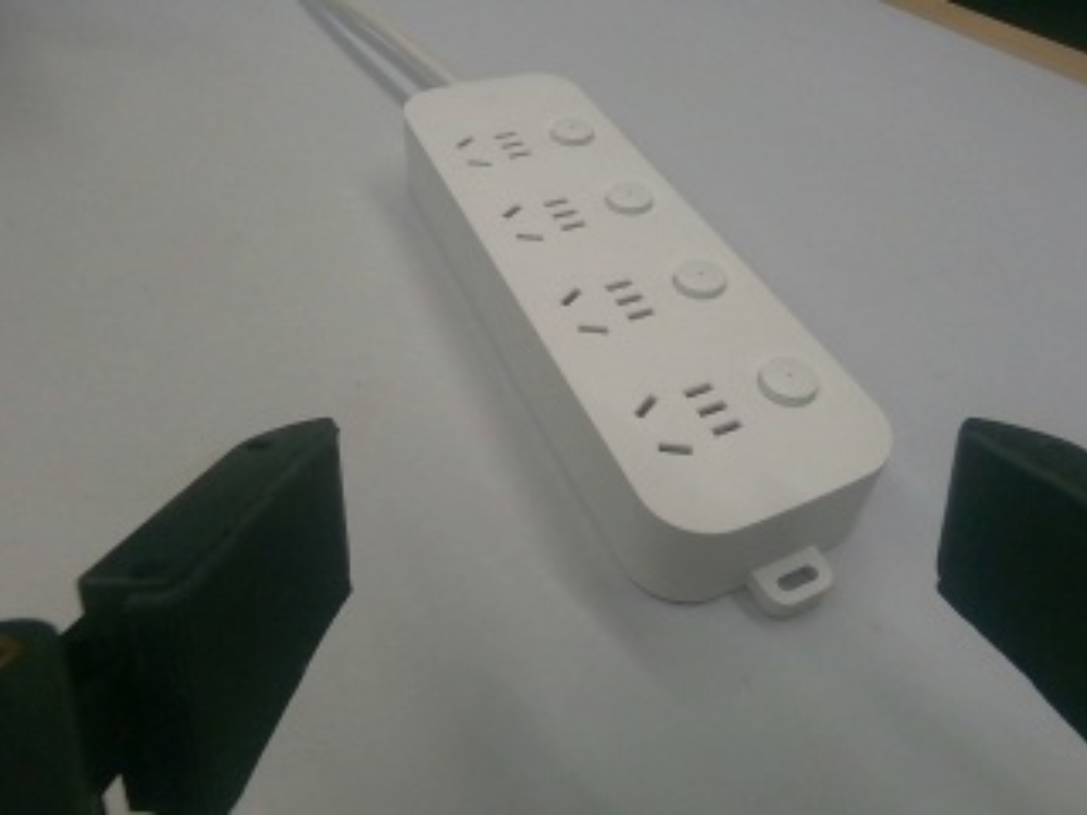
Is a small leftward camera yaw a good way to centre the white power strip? no
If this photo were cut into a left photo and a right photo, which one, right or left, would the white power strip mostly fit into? right
